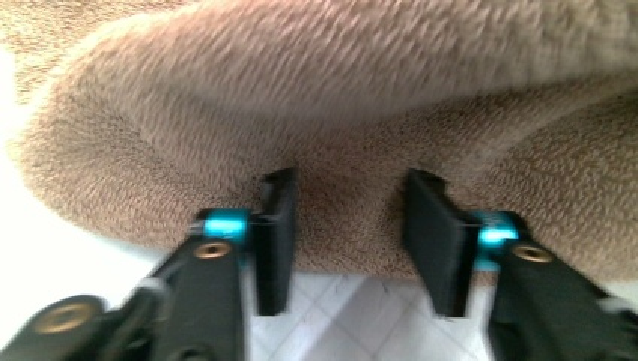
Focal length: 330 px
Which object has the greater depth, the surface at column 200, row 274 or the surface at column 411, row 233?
the surface at column 411, row 233
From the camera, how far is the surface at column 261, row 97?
7.9cm
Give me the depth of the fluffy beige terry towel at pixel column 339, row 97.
7.7cm
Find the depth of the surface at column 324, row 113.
8.3cm
